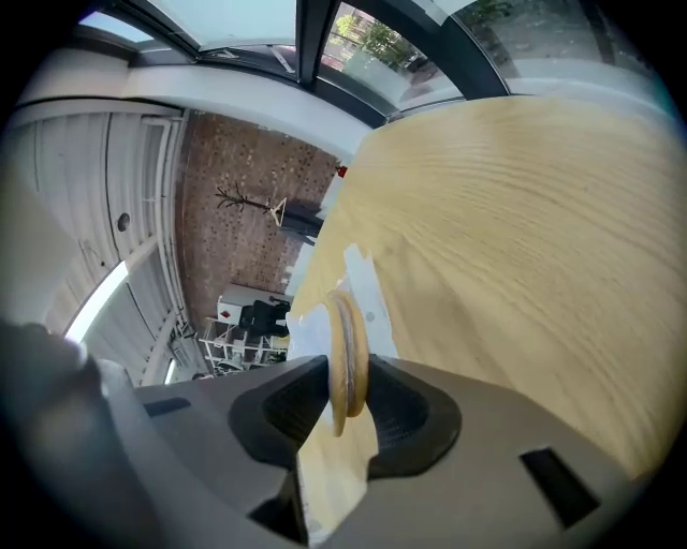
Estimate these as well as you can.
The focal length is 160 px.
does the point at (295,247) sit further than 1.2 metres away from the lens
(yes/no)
yes
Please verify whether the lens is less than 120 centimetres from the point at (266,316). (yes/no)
no
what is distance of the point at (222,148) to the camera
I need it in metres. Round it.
approximately 1.52 metres
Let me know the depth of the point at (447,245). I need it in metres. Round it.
approximately 0.11 metres
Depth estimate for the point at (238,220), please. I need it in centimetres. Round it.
approximately 221 centimetres
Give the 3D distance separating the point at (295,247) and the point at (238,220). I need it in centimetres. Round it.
approximately 103 centimetres
